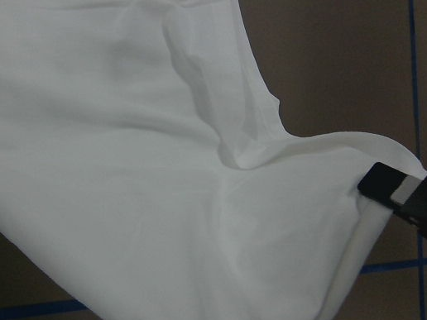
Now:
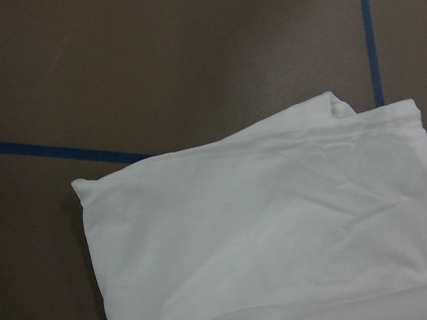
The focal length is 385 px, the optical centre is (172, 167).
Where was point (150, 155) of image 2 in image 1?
out of view
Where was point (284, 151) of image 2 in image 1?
out of view
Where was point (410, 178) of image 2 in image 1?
out of view
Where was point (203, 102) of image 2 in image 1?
out of view
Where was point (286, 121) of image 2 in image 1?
out of view
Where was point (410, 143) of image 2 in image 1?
out of view
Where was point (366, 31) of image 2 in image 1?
out of view
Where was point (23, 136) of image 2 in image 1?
out of view
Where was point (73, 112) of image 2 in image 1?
out of view
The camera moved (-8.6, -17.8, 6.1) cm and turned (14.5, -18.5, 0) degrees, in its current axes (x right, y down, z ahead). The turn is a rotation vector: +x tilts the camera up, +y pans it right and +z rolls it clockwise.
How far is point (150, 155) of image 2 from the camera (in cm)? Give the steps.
Same point in image 1: out of view, so can't triangulate
Depth: about 35.4 cm
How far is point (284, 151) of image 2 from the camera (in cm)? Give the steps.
Same point in image 1: out of view, so can't triangulate
Depth: about 36.2 cm
